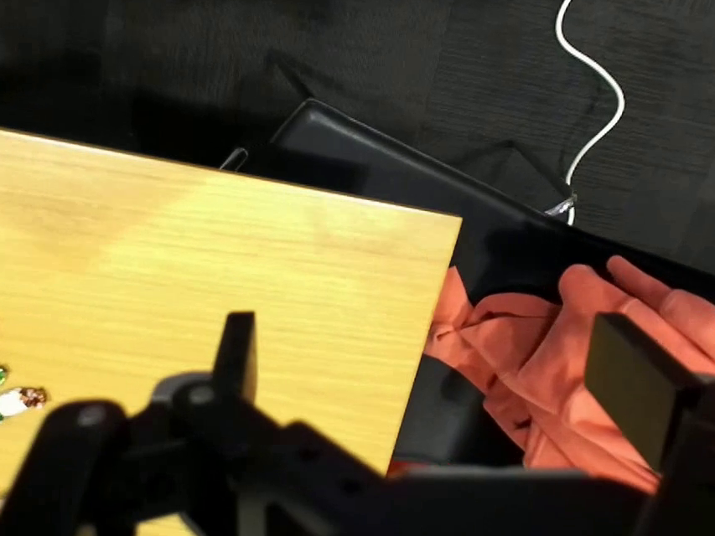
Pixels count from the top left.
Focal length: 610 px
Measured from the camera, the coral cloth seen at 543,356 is 68 cm away.
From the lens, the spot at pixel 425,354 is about 87 cm away.
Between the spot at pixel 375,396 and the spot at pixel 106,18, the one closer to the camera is the spot at pixel 375,396.
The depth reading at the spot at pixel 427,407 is 92 cm.
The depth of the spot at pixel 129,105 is 119 cm.
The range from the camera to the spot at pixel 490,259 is 84 cm.
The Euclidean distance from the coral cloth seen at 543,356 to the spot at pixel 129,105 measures 92 cm.
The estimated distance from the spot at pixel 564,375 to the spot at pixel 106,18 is 101 cm.
